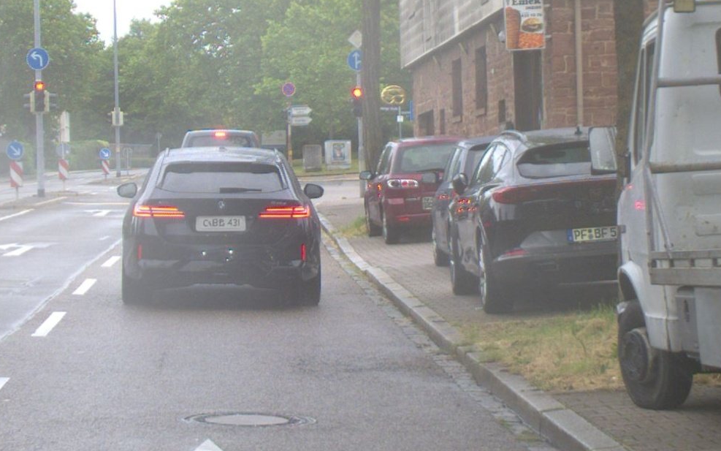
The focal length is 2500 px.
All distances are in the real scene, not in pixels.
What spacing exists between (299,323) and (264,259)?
7.37ft

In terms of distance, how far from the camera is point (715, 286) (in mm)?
11248

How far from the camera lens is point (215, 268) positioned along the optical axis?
22703 mm

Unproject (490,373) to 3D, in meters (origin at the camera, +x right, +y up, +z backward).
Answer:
(0.86, -0.98, -16.78)

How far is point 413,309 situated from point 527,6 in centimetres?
1852

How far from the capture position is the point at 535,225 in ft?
66.8

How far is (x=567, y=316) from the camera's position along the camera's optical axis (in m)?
19.9

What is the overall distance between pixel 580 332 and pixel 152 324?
14.7 feet

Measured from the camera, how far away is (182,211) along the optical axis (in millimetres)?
22836

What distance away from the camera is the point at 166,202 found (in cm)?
2292

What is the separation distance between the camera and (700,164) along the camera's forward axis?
1231 centimetres

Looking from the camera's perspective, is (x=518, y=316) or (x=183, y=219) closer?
(x=518, y=316)

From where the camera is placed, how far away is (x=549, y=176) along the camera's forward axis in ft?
66.8

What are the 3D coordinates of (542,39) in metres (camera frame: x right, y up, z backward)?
(2.93, 2.98, -40.53)

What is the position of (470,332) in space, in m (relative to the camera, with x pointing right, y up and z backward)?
(0.82, -0.80, -18.99)

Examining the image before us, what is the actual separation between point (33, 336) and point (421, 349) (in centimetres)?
312

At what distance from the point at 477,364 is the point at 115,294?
7.98 m

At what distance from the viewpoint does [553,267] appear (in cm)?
2042

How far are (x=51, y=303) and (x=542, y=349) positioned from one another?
744 centimetres
